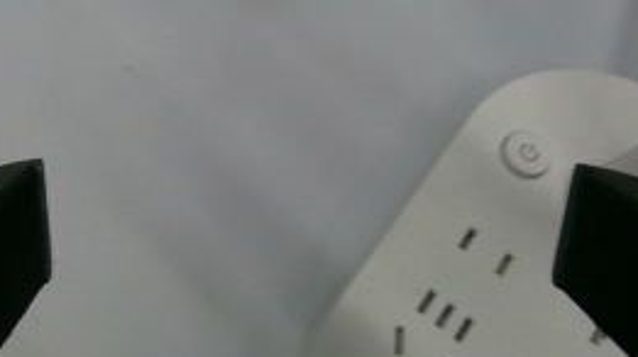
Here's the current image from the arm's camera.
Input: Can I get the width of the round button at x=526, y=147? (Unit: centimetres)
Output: roughly 1.6 cm
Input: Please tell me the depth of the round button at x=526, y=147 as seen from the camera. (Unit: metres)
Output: roughly 0.173 m
